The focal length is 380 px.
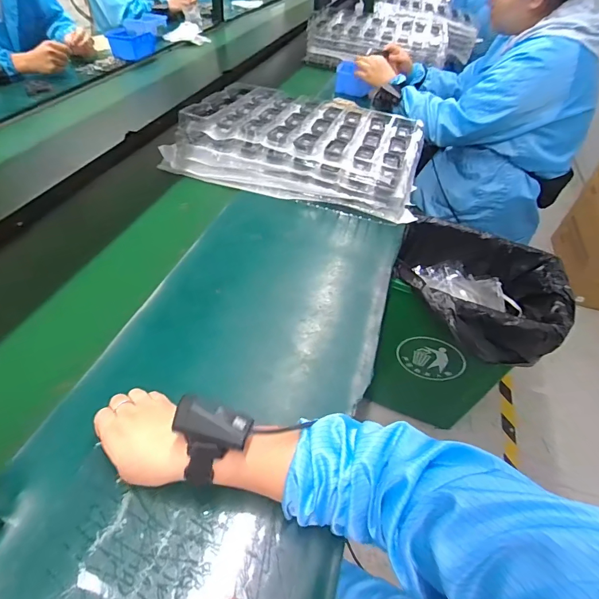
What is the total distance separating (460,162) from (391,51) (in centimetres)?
42.4

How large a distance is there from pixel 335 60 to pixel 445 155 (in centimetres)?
56.6

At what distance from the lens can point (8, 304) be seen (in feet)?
2.229

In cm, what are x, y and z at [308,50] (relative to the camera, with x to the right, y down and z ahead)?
(3.3, -93.2, 143.3)

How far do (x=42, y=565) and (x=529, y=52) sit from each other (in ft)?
4.252

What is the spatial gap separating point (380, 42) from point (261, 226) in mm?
1048

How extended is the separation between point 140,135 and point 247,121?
0.281m

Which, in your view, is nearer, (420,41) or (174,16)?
(420,41)

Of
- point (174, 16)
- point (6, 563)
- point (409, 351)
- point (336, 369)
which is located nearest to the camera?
point (6, 563)

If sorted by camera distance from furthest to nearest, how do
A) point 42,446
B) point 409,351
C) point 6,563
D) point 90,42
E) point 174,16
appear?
point 174,16 > point 90,42 > point 409,351 > point 42,446 > point 6,563

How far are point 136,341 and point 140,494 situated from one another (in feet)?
0.602

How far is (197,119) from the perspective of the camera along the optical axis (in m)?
0.822

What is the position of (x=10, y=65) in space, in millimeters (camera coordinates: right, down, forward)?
(-806, -652, 1065)

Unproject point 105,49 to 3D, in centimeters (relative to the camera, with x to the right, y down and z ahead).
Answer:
(-67.7, -87.1, 133.4)

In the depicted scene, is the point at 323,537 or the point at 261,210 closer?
the point at 323,537

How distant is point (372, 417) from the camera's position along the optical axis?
3.924ft

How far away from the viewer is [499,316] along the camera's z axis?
2.585ft

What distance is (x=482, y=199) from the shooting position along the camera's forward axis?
3.872 ft

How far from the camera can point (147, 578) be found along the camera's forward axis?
34.1 centimetres

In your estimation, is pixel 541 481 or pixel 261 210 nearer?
pixel 261 210

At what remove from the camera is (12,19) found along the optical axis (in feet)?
3.833

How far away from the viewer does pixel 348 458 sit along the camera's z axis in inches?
13.83

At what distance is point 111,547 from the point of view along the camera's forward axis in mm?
354
